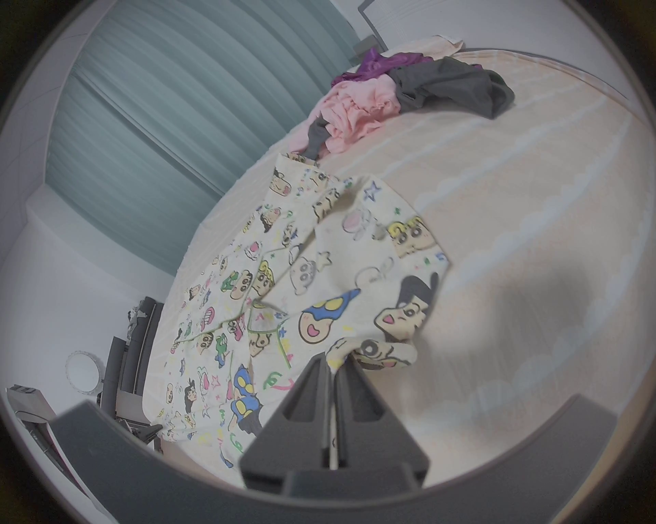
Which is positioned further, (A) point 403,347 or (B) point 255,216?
(B) point 255,216

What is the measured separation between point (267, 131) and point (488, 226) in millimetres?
1574

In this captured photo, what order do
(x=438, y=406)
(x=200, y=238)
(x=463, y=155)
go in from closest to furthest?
1. (x=438, y=406)
2. (x=463, y=155)
3. (x=200, y=238)

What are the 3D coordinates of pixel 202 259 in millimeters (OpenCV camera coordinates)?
(-470, -12, 584)

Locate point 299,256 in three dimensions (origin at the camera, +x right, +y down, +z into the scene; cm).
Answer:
(-3.4, -0.8, 21.9)

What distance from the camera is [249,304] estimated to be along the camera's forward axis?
0.23 m

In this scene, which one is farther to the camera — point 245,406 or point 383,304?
point 245,406

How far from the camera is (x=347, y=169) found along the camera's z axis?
263mm

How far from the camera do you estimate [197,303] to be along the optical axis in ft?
1.22

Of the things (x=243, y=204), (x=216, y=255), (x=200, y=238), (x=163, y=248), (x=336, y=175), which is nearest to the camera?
(x=336, y=175)

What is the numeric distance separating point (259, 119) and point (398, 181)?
1479mm

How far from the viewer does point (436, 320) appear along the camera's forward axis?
0.10m

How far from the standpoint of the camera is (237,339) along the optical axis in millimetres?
210

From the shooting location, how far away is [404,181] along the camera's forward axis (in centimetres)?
17.8

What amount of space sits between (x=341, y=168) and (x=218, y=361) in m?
0.36

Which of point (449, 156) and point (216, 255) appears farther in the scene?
point (216, 255)

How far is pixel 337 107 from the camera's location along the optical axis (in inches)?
11.02

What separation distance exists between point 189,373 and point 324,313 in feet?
1.07

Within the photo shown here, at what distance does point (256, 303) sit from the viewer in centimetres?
21.4

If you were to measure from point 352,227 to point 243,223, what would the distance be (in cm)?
36.7

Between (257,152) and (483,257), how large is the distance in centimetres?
162.9

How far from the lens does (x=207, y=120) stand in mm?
977

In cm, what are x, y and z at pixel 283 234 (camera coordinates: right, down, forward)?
(-6.3, -4.0, 25.0)
